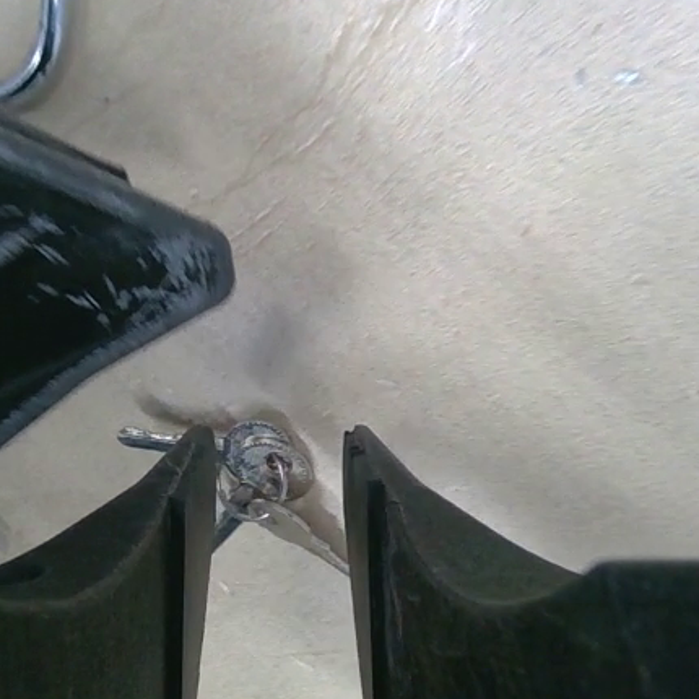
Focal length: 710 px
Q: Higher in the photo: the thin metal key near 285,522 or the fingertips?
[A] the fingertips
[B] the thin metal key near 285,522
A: A
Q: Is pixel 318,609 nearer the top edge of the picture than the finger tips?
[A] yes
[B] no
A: B
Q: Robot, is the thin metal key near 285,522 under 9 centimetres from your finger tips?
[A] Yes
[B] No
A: A
